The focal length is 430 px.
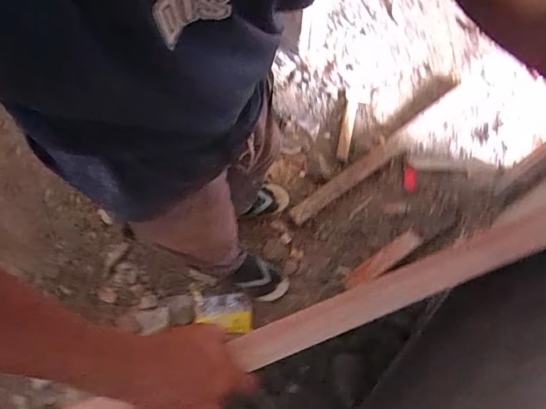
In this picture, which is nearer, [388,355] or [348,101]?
[388,355]

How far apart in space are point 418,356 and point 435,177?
54.0cm

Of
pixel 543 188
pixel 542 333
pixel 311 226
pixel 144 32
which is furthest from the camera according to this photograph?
pixel 311 226

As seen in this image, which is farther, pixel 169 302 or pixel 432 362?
pixel 169 302

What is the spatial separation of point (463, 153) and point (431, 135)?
0.115 meters

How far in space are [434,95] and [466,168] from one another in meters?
0.265

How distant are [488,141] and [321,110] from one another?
0.534m

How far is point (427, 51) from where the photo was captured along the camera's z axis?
1.427 m

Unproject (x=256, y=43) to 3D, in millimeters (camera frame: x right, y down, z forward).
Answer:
(-16, -164, 439)

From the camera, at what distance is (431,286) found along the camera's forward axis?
1.204 m

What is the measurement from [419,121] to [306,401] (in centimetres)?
91.1

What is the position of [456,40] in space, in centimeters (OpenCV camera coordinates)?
(62.1, -55.6, 143.0)

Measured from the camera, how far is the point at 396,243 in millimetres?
1274

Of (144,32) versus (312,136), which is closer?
(144,32)

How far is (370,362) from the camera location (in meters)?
1.208

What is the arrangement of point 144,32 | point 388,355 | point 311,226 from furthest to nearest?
point 311,226 > point 388,355 > point 144,32

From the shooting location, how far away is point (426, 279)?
1.222 m

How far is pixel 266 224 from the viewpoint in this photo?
1.333 meters

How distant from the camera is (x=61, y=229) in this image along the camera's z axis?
1.347 metres

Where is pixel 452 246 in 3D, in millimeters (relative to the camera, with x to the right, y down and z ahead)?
(526, 122, 1238)

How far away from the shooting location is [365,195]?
1339 mm

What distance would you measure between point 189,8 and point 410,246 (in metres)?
1.121

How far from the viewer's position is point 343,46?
1.432m
